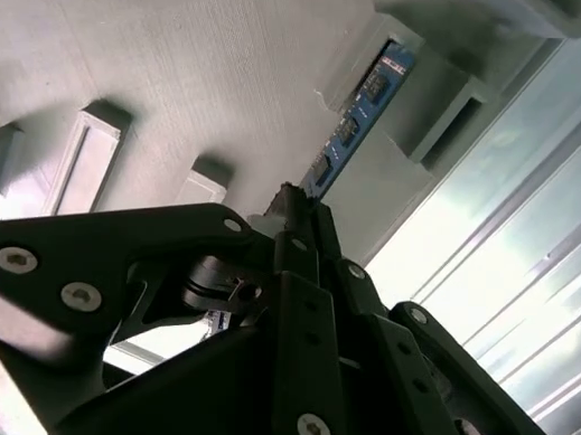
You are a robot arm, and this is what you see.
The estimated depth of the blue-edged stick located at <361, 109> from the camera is 15.1cm.
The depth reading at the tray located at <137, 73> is 17.2cm.
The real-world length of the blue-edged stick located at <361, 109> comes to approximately 5.7cm.
